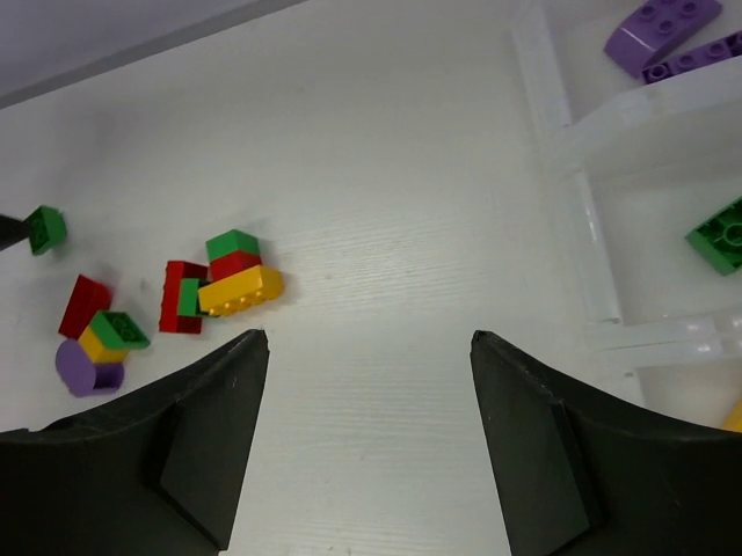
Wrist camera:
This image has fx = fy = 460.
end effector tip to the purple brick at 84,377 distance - 0.38 m
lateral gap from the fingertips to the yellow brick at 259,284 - Left: 0.09 m
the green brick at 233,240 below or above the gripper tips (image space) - Above
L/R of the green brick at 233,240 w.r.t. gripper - Left
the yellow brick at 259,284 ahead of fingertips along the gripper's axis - 0.15 m
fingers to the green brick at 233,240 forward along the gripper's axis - 0.19 m
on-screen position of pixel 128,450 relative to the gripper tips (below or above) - Below
